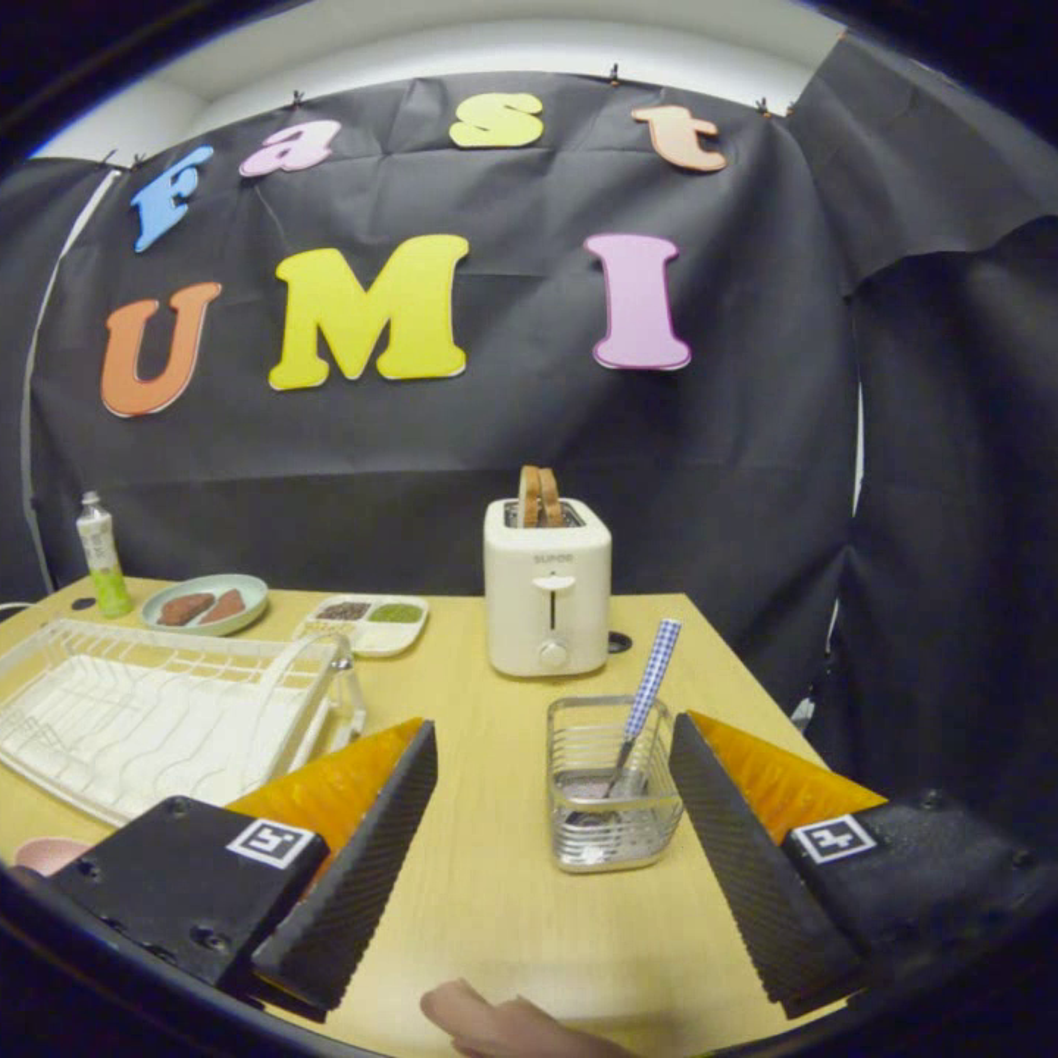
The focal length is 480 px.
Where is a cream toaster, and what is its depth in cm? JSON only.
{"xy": [551, 560], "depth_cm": 43.9}
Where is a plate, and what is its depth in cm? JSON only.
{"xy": [219, 582], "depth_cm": 65.2}
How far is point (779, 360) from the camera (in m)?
0.719
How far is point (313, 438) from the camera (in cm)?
69.2
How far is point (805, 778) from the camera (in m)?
0.092
